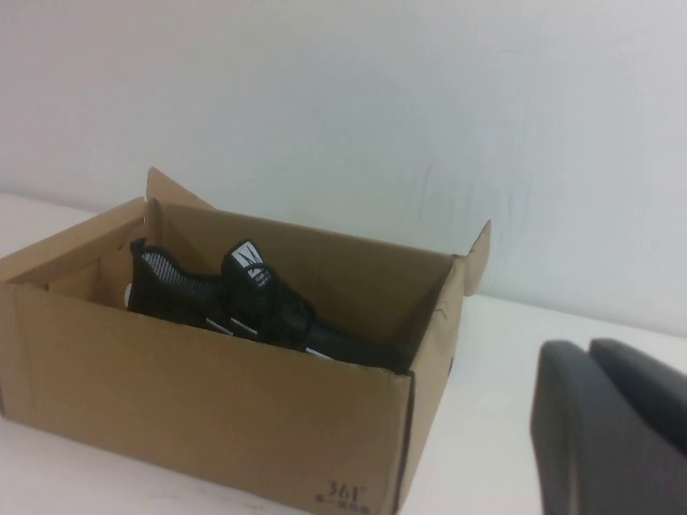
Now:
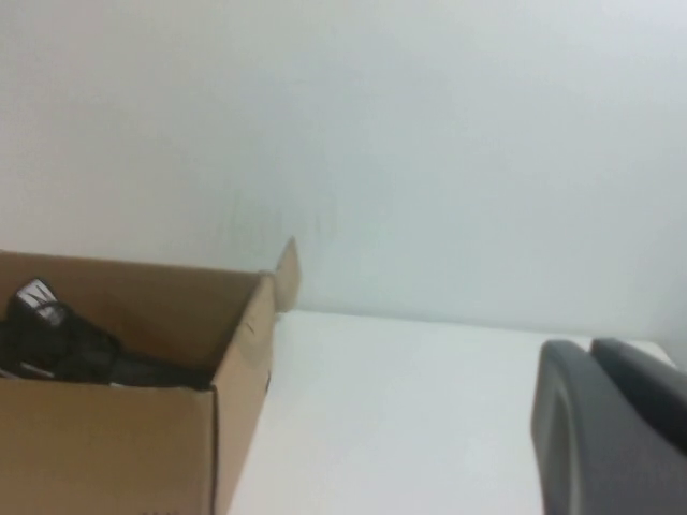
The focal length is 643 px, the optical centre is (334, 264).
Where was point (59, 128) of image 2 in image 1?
[271, 95]
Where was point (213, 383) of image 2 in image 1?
[411, 369]
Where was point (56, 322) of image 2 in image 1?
[262, 283]
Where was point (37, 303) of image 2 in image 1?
[247, 263]
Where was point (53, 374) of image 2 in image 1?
[256, 332]
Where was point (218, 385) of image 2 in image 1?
[416, 372]
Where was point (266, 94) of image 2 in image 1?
[476, 69]
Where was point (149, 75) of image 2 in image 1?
[360, 47]
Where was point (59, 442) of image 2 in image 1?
[264, 400]
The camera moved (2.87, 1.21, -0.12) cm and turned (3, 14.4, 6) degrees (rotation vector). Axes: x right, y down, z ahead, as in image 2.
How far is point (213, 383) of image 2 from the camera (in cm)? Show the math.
Same point in image 1: (411, 369)
Lens distortion: small
Without the rotation = (411, 369) rotated by (-3, -14.4, -6) degrees = (261, 404)
Disparity in x = 261 − 213 = 48 px
Pixels from centre = 261 − 334 = -73 px
Depth = (focal length × move right − pixels from centre × move ahead) ÷ disparity = (643 × 2.87 − (-73) × (-0.12)) ÷ 48 = (1845.41 − 8.76) ÷ 48 = 1836.65 ÷ 48 = 38.3 cm
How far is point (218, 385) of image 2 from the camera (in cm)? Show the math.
Same point in image 1: (416, 372)
Lens distortion: small
Without the rotation = (416, 372) rotated by (-3, -14.4, -6) degrees = (267, 406)
Disparity in x = 267 − 218 = 49 px
Pixels from centre = 267 − 334 = -67 px
Depth = (focal length × move right − pixels from centre × move ahead) ÷ disparity = (643 × 2.87 − (-67) × (-0.12)) ÷ 49 = (1845.41 − 8.04) ÷ 49 = 1837.37 ÷ 49 = 37.5 cm
